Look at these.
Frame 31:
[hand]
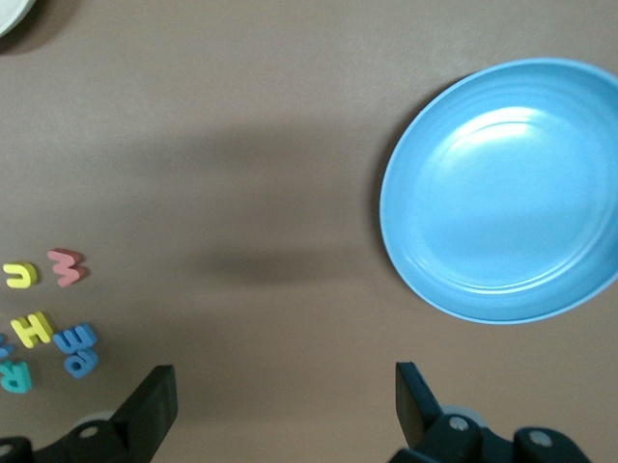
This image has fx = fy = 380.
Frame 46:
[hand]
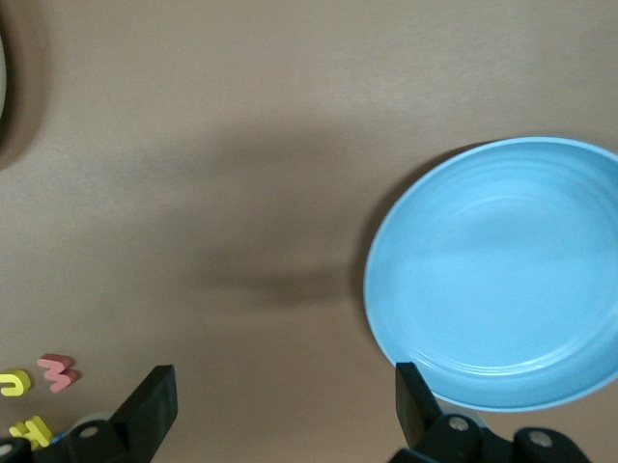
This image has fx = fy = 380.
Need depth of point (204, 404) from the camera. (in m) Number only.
0.332

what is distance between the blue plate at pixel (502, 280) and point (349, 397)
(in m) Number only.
0.156

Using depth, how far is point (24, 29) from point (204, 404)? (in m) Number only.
0.321

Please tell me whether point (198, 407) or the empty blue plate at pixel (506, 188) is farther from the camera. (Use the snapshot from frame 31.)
point (198, 407)

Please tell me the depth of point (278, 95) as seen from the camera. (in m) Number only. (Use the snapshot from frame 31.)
0.285

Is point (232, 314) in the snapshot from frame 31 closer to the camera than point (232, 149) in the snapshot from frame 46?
no

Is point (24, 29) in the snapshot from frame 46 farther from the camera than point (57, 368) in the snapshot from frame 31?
no

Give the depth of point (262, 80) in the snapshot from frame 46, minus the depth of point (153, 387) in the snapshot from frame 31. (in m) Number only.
0.122

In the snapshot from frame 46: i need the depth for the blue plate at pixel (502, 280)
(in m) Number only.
0.267

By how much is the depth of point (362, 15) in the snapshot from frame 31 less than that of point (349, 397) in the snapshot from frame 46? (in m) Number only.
0.049

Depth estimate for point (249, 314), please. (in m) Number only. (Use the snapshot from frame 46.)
0.301

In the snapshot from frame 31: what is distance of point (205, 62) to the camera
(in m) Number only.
0.283

